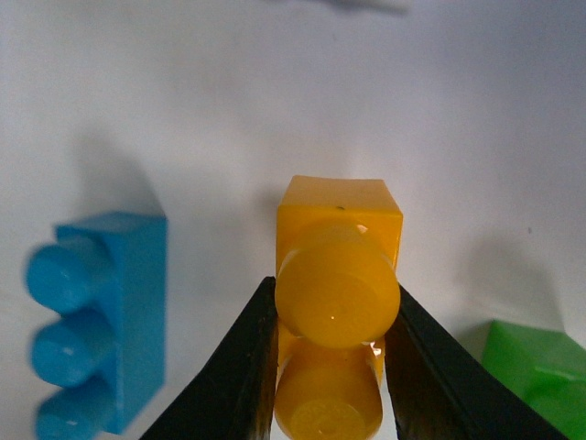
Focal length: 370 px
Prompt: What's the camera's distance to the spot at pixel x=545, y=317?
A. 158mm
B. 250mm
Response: A

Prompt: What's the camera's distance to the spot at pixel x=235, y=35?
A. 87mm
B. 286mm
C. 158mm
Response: C

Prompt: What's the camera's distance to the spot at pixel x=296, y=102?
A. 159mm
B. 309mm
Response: A

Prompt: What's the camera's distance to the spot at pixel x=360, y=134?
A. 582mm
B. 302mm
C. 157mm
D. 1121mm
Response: C

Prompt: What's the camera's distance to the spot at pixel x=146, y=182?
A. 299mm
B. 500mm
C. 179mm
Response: C

